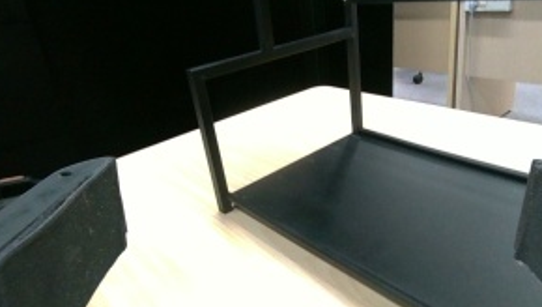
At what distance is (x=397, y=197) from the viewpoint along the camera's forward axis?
363 mm

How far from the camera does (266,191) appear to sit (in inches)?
15.60

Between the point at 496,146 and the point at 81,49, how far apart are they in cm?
123.0

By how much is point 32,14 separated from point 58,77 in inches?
7.64

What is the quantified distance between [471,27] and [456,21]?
0.208 feet

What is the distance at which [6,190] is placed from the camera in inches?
9.41

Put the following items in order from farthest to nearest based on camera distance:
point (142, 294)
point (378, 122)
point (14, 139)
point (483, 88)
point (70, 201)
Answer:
1. point (483, 88)
2. point (14, 139)
3. point (378, 122)
4. point (142, 294)
5. point (70, 201)

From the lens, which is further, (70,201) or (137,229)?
(137,229)

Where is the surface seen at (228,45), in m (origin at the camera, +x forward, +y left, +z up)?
(1.574, 0.162, 0.419)

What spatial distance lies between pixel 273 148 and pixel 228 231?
0.552ft

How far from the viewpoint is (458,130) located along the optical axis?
1.651 ft

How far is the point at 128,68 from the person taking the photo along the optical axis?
54.37 inches

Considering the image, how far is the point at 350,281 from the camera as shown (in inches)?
11.51

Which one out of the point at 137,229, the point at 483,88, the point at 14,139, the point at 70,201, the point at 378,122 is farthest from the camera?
the point at 483,88

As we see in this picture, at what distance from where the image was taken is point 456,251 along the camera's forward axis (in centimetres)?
28.9

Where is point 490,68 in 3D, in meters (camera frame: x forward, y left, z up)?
(1.628, -0.900, 0.349)

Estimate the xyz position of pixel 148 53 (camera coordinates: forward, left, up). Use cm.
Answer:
(140.5, 42.3, 34.7)

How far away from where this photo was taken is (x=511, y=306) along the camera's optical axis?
241 mm

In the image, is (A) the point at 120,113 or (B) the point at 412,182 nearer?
(B) the point at 412,182

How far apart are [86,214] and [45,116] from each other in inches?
54.05

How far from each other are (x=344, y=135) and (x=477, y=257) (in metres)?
0.264

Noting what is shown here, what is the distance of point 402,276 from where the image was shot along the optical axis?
0.274m

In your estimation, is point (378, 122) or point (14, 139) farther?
point (14, 139)
